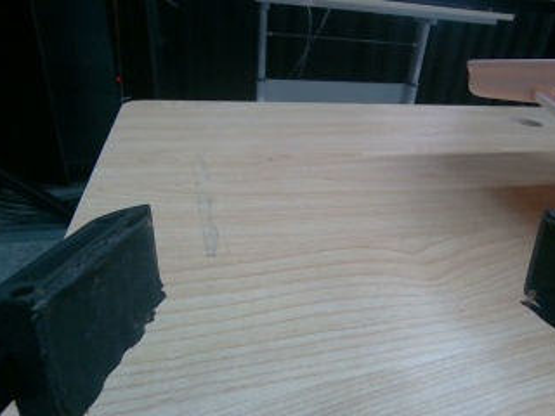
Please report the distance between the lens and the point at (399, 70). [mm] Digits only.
1571

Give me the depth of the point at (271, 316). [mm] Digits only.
178

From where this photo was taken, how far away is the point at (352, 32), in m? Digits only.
1.47

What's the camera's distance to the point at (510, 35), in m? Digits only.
1.59

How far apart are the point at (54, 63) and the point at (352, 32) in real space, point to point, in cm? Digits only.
103

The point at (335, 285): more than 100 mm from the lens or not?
Yes

